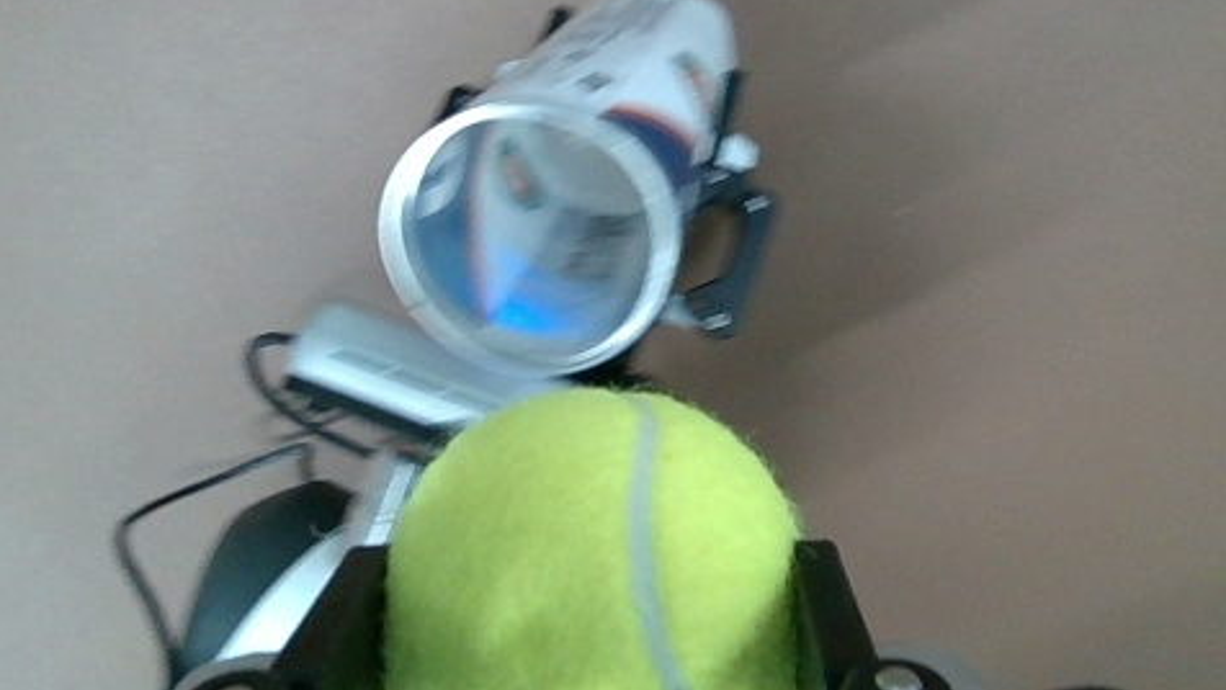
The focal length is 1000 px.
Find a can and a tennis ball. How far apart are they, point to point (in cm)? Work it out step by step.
Can: pixel (534, 217), depth ~ 33.9 cm
Tennis ball: pixel (591, 621), depth ~ 12.4 cm
Gap in the image plane ~ 6.1 cm
Depth gap = 33.9 - 12.4 = 21.5 cm
Distance = sqrt(gap in the image plane**2 + depth gap**2) = sqrt(6.1**2 + 21.5**2) = 22.3 cm
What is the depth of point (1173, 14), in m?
0.415
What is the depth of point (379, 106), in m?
0.473
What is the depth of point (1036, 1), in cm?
41.9
